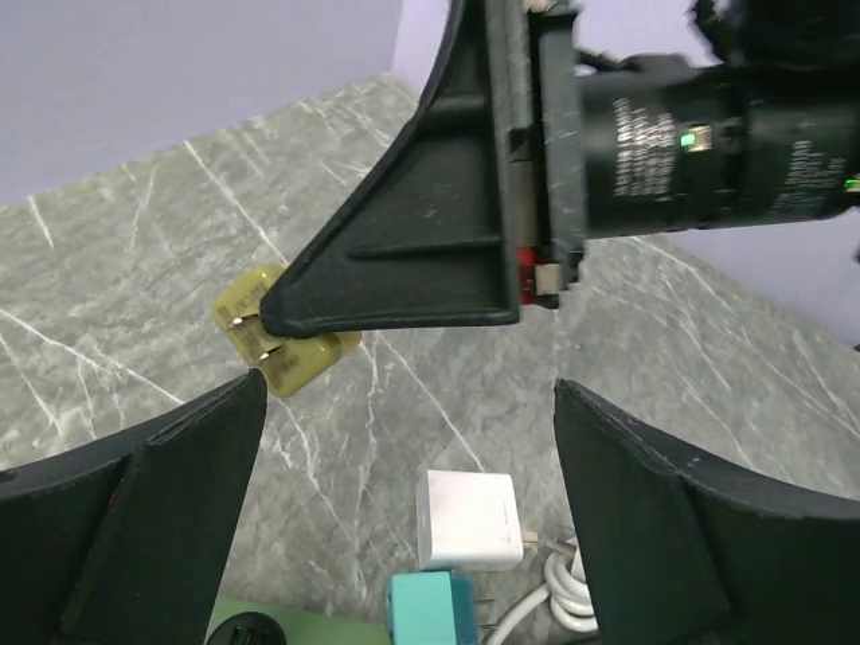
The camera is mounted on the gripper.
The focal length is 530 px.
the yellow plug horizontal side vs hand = left
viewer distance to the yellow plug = 17.1 cm
